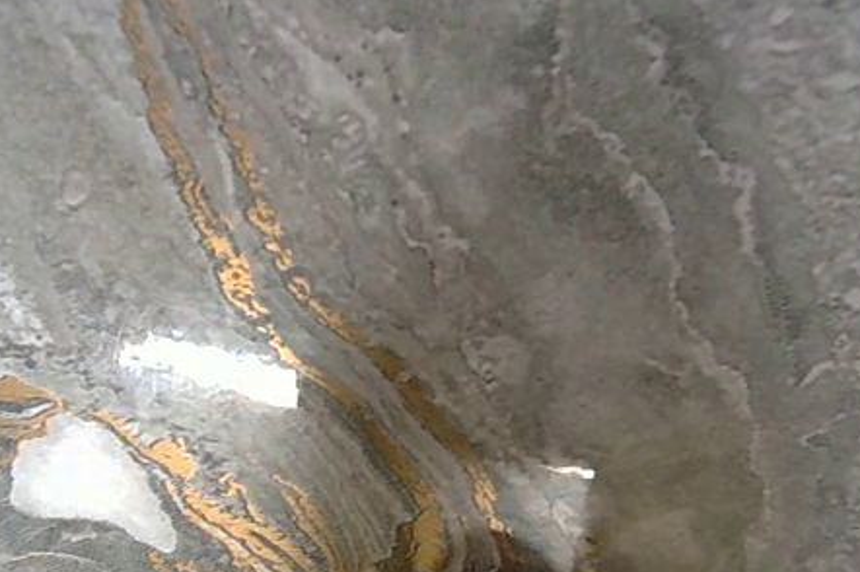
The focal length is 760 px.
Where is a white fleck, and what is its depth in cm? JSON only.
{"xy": [74, 471], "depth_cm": 9.2}
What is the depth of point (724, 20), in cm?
6.3
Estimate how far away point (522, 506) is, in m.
0.087
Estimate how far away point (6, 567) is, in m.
0.100
